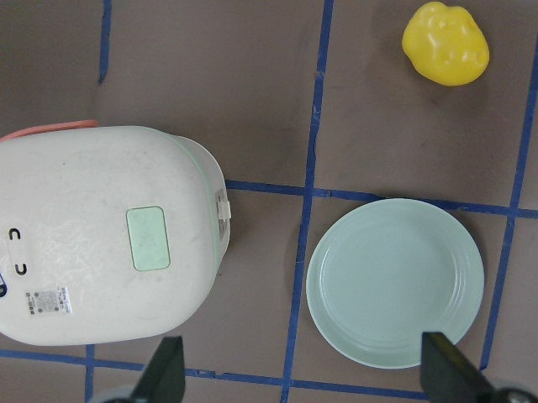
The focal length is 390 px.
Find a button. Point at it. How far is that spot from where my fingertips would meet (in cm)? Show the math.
Where the fingertips would meet: at (300, 344), depth ~ 16.0 cm
Button: at (146, 226), depth ~ 26.9 cm
Forward = object depth - fingertip depth = 26.9 - 16.0 = 10.9 cm
Right of the fingertips ~ -9.9 cm
Down from the fingertips ~ -4.1 cm
Total distance = sqrt(forward**2 + right**2 + down**2) = sqrt(10.9**2 + (-9.9)**2 + (-4.1)**2) = 15.3 cm
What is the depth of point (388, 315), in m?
0.46
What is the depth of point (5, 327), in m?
0.28
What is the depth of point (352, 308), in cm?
46.1
